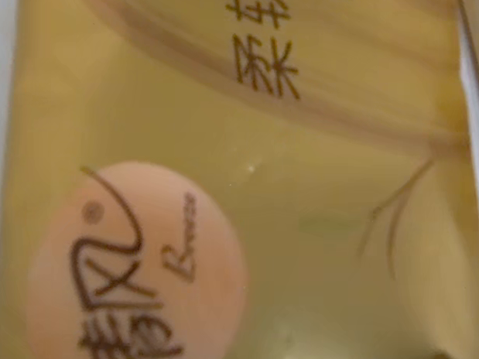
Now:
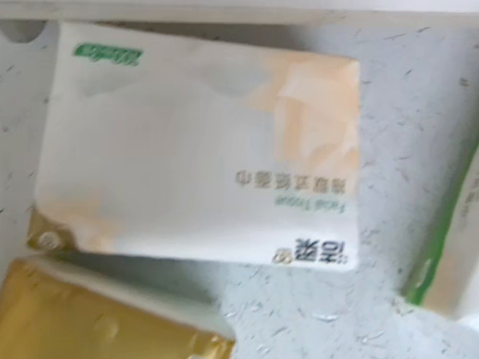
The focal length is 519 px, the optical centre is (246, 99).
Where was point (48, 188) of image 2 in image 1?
out of view
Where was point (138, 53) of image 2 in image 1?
out of view
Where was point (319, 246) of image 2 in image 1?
out of view
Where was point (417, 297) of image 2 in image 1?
out of view
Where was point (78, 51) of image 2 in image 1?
out of view
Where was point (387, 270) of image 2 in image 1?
out of view
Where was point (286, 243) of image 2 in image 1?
out of view
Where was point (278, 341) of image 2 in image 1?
out of view
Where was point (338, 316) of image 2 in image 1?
out of view
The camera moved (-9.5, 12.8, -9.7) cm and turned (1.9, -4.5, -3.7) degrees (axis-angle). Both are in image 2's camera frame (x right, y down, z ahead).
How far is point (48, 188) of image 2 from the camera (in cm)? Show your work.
Match in image 1: out of view, so can't triangulate
Depth ≈ 19.9 cm
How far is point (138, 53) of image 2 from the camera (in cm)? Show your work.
Match in image 1: out of view, so can't triangulate
Depth ≈ 21.4 cm
